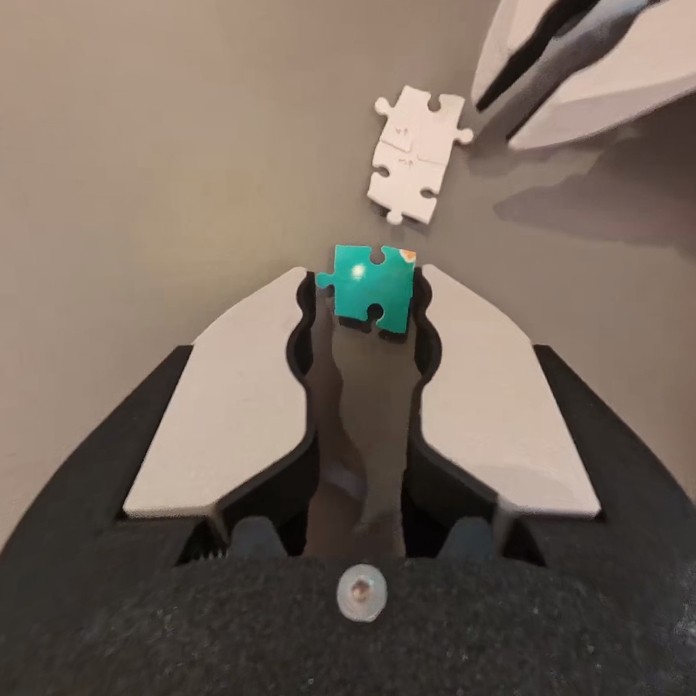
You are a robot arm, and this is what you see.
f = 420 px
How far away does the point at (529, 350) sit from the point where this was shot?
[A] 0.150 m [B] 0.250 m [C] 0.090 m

[C] 0.090 m

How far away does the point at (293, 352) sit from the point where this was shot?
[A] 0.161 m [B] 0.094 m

[B] 0.094 m

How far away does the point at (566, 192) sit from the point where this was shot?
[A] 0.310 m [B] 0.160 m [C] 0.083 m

[B] 0.160 m

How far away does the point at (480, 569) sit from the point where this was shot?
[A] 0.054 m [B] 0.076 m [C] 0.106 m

[A] 0.054 m

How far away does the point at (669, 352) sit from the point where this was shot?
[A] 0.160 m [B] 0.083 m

[A] 0.160 m

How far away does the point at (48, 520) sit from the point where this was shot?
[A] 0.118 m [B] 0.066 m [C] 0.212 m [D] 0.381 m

[B] 0.066 m

